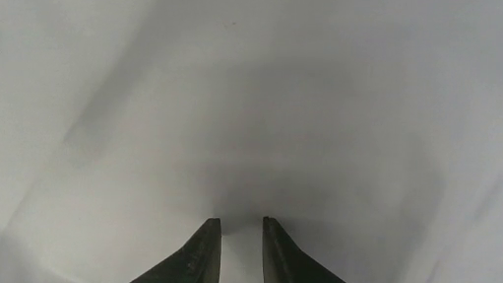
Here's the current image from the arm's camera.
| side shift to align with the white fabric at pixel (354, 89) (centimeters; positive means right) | 3.8 |
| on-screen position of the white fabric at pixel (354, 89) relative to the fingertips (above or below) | above |
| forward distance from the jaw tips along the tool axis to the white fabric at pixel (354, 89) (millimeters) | 23 |
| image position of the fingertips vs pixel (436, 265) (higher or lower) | higher |
